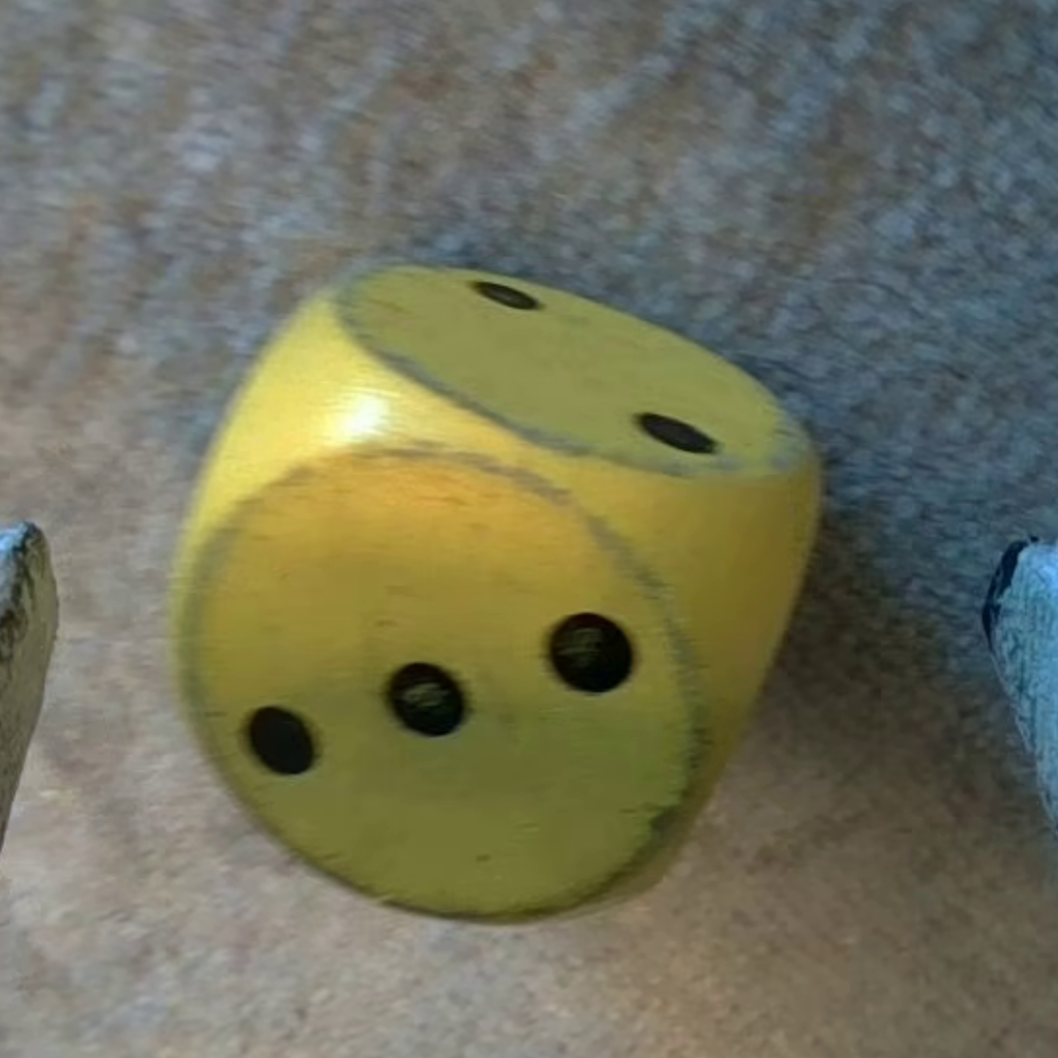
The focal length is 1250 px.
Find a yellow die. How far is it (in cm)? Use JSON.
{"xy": [496, 541], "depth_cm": 9.7}
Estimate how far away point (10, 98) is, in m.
0.15
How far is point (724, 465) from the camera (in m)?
0.10
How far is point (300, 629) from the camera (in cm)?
10.6
